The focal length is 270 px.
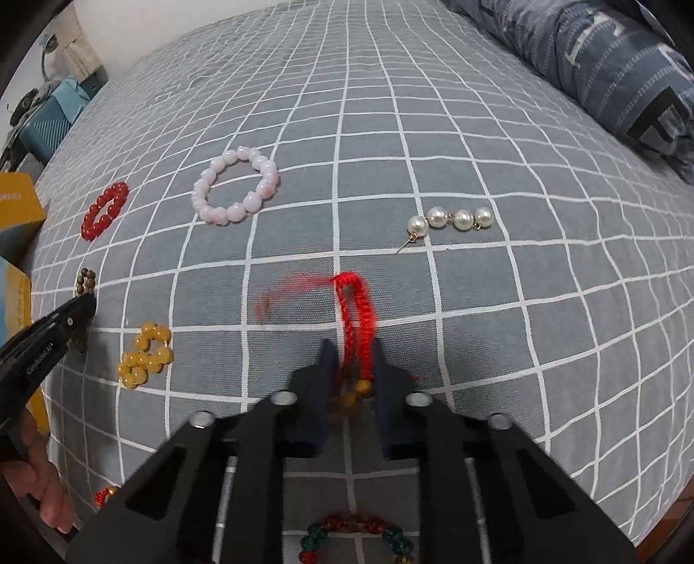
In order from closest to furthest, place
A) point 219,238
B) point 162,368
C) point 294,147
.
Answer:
point 162,368
point 219,238
point 294,147

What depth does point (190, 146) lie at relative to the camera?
20.8 centimetres

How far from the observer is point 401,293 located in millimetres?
130

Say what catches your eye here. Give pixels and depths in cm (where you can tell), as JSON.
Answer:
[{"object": "multicoloured bead bracelet", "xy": [356, 537]}, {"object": "pearl earring", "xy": [464, 220], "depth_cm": 13.9}, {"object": "red cord bracelet", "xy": [356, 304]}]

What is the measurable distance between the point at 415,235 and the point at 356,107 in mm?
157

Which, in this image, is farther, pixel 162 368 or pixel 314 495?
pixel 162 368

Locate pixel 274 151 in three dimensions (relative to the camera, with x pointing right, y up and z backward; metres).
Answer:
(-0.062, 0.103, -0.184)

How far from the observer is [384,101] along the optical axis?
0.707 ft

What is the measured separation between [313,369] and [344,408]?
0.095 feet

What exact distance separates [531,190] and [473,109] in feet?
0.392

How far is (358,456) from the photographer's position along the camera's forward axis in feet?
0.329

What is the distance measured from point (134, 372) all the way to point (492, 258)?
222 mm

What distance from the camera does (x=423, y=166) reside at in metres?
0.166

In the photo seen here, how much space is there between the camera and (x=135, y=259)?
148 millimetres

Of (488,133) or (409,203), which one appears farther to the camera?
(488,133)

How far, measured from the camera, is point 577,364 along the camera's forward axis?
4.13 inches

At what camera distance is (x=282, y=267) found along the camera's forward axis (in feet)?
0.454

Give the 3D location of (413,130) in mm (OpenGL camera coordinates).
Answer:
(47, 123, -188)
